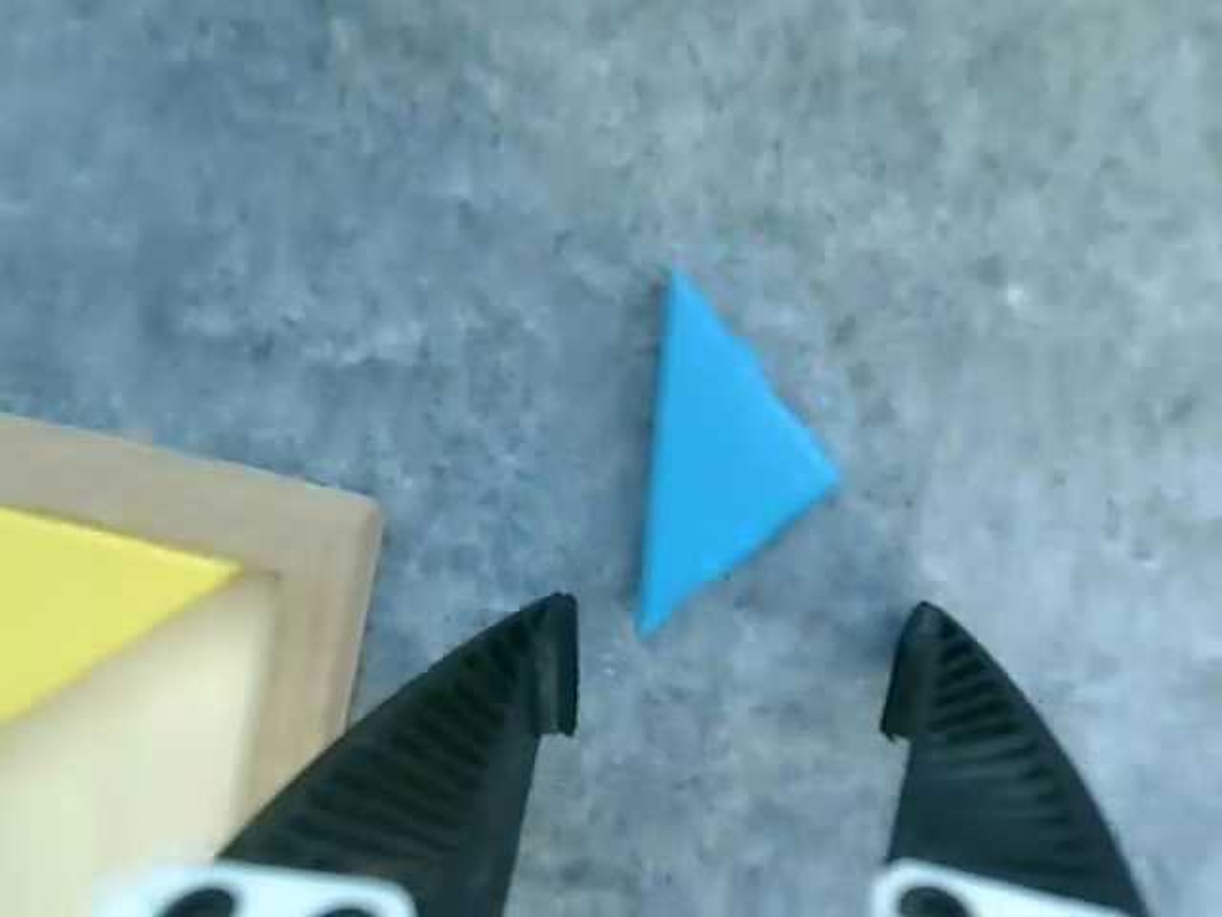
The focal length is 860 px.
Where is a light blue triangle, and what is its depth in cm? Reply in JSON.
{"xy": [739, 467], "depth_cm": 11.4}
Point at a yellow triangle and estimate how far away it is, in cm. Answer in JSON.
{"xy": [83, 591], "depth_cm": 11.3}
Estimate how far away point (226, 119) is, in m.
0.114
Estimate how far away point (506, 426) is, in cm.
11.9
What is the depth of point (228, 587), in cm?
11.7
